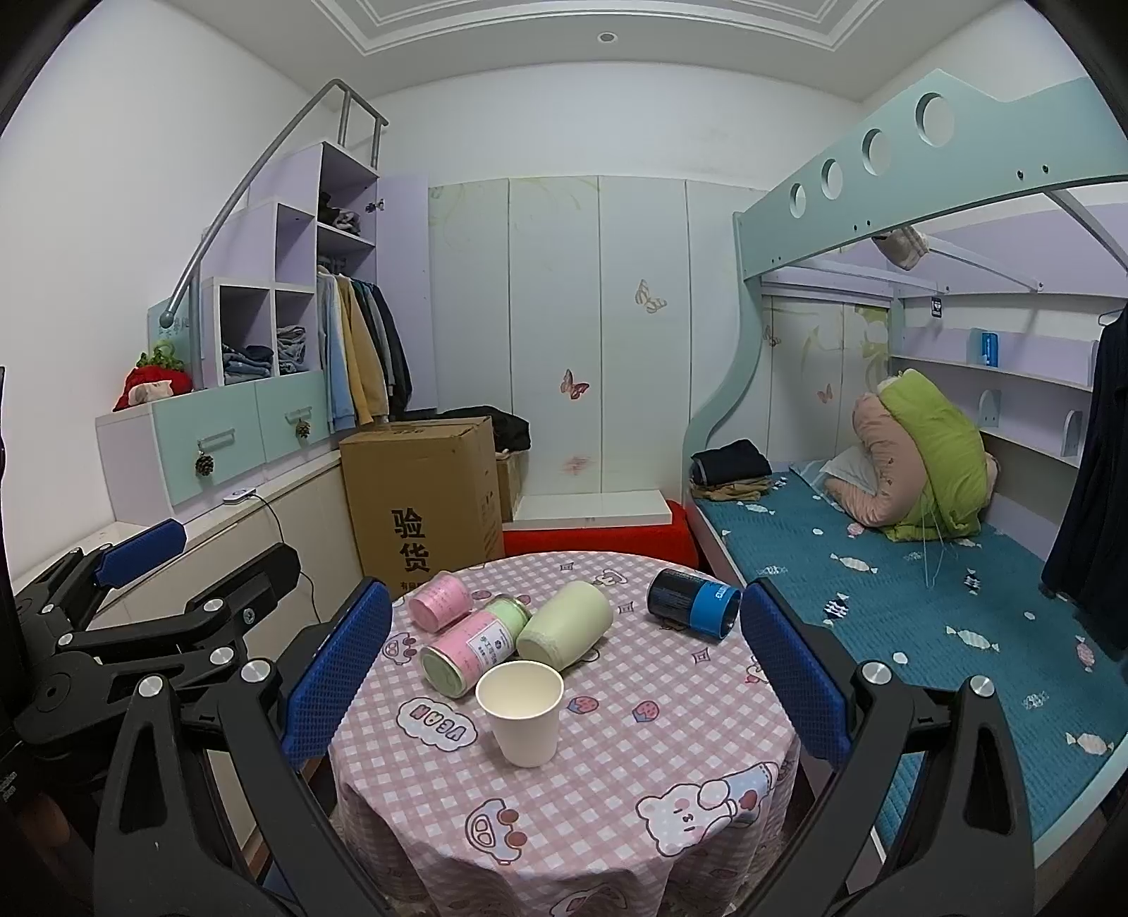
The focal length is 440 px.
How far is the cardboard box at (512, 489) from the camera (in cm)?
180.5
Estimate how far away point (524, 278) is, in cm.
181.4
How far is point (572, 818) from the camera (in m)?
0.272
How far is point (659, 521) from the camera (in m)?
1.714
